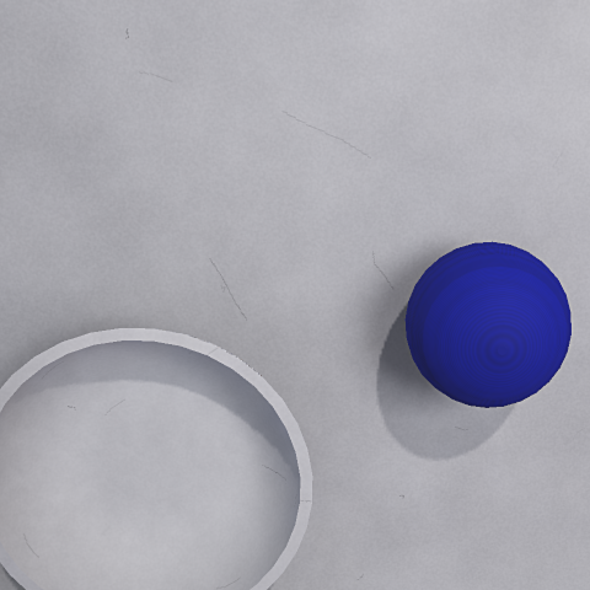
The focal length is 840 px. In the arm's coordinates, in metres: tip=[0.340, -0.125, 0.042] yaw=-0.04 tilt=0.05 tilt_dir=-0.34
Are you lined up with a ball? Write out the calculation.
Ball: at (488, 325)
Spot straight below the gripper: (322, 290)
Gap right in the image: about 0.037 m
Gap up in the image: about 0.003 m
Image right, in the arm's axes = (cos(yaw), sin(yaw)) = (cos(-0.04), sin(-0.04)) = (0.999, -0.040)
Image up, in the arm's axes = (-sin(yaw), cos(yaw)) = (0.040, 0.999)
Move = gap right * image right + gap up * image up = 0.037 * (0.999, -0.040) + 0.003 * (0.040, 0.999) = (0.037, 0.002) m
Goal = tip + move = (0.340, -0.125) + (0.037, 0.002) = (0.377, -0.123) m
Length of the move = sqrt(0.037^2 + 0.002^2) = 0.037 m
Lined up (within 0.02 m)? 0.037 >= 0.02, so no
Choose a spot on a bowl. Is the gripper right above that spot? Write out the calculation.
Bowl: at (140, 468)
Spot straight below the gripper: (322, 290)
Gap right in the image: about -0.047 m
Gap up in the image: about -0.049 m
Image right, in the arm's axes = (cos(yaw), sin(yaw)) = (cos(-0.04), sin(-0.04)) = (0.999, -0.040)
Image up, in the arm's axes = (-sin(yaw), cos(yaw)) = (0.040, 0.999)
Move = gap right * image right + gap up * image up = -0.047 * (0.999, -0.040) + (-0.049) * (0.040, 0.999) = (-0.049, -0.047) m
Goal = tip + move = (0.340, -0.125) + (-0.049, -0.047) = (0.291, -0.172) m
Length of the move = sqrt((-0.049)^2 + (-0.047)^2) = 0.068 m
Lined up (within 0.02 m)? 0.068 >= 0.02, so no
